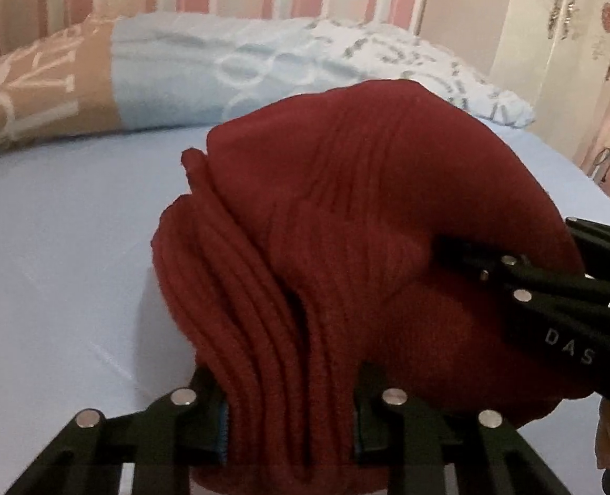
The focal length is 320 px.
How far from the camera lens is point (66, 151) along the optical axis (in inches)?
17.48

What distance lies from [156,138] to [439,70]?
757 mm

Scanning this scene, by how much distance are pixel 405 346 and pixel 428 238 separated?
5.0 centimetres

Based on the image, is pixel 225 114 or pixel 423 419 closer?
pixel 423 419

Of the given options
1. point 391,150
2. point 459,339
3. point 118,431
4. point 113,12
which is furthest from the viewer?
point 113,12

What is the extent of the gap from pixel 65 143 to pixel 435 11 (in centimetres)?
170.8

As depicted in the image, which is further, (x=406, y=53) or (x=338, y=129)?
(x=406, y=53)

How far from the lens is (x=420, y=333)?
0.390ft

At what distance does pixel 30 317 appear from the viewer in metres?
0.228

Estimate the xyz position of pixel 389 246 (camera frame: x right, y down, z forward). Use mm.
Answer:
(35, 0, 129)

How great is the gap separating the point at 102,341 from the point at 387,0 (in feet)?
5.900

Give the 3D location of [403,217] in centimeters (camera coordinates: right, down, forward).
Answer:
(4.4, -1.3, 13.9)

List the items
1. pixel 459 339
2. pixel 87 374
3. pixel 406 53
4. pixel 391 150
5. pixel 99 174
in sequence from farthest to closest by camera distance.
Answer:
1. pixel 406 53
2. pixel 99 174
3. pixel 87 374
4. pixel 391 150
5. pixel 459 339

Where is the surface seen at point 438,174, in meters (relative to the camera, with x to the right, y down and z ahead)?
(0.064, -0.035, 0.142)

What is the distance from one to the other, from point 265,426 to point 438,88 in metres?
0.811

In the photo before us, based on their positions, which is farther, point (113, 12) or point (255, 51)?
point (113, 12)

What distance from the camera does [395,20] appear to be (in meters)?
1.351

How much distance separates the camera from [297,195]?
13.5 cm

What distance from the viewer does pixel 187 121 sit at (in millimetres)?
526

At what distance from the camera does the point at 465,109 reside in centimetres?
72.4

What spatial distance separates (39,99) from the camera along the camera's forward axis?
1.273 ft

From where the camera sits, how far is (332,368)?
0.095 m

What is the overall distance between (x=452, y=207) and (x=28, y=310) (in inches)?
14.47
